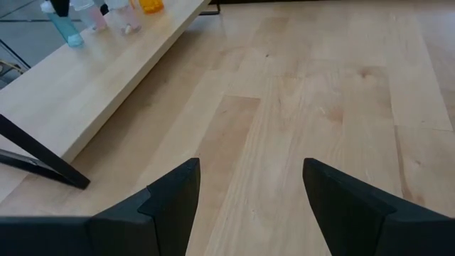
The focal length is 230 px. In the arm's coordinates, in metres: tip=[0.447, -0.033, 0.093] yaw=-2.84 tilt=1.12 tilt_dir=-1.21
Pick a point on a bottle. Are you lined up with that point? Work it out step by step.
Bottle: pixel (62, 22)
Where the gripper would land if lowered vertically: (258, 240)
Error right in the image ≈ -0.247 m
Error up in the image ≈ 0.271 m
Image right, in the arm's axes = (cos(yaw), sin(yaw)) = (cos(-2.84), sin(-2.84)) = (-0.955, -0.297)
Image up, in the arm's axes = (-sin(yaw), cos(yaw)) = (0.297, -0.955)
Move = error right · image right + error up · image up = -0.247 · (-0.955, -0.297) + 0.271 · (0.297, -0.955) = (0.316, -0.185) m
New position = tip + move = (0.447, -0.033) + (0.316, -0.185) = (0.763, -0.218) m
Distance to move = √(0.316² + (-0.185)²) = 0.366 m
Lined up (within 0.02 m)? 0.366 ≥ 0.02, so no
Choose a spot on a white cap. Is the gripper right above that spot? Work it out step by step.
White cap: pixel (50, 11)
Where the gripper would land if lowered vertically: (258, 240)
Error right in the image ≈ -0.248 m
Error up in the image ≈ 0.264 m
Image right, in the arm's axes = (cos(yaw), sin(yaw)) = (cos(-2.84), sin(-2.84)) = (-0.955, -0.297)
Image up, in the arm's axes = (-sin(yaw), cos(yaw)) = (0.297, -0.955)
Move = error right · image right + error up · image up = -0.248 · (-0.955, -0.297) + 0.264 · (0.297, -0.955) = (0.315, -0.178) m
New position = tip + move = (0.447, -0.033) + (0.315, -0.178) = (0.762, -0.211) m
Distance to move = √(0.315² + (-0.178)²) = 0.362 m
Lined up (within 0.02 m)? 0.362 ≥ 0.02, so no
